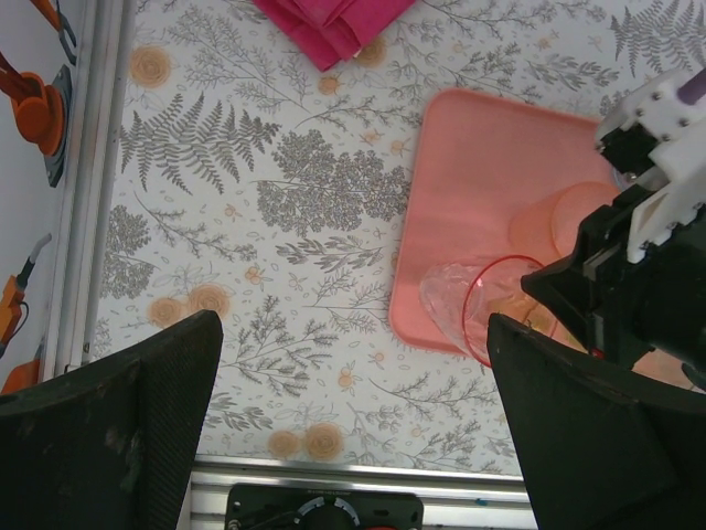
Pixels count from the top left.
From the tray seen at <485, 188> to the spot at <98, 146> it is 15.6in.
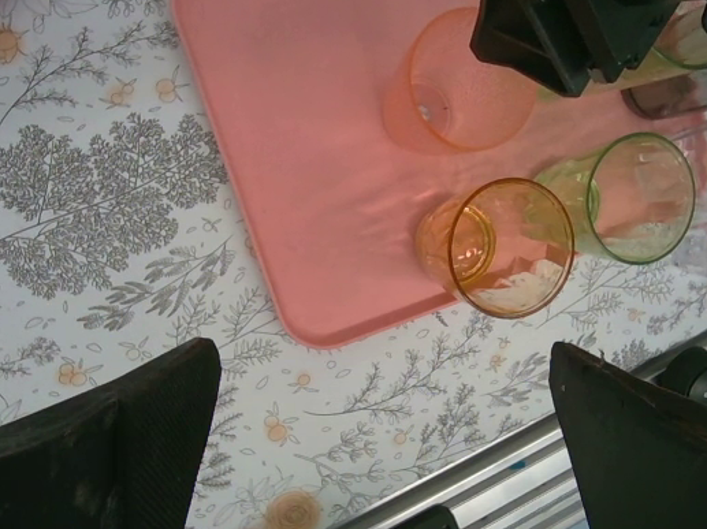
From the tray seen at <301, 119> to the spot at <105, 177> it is 5.2in.
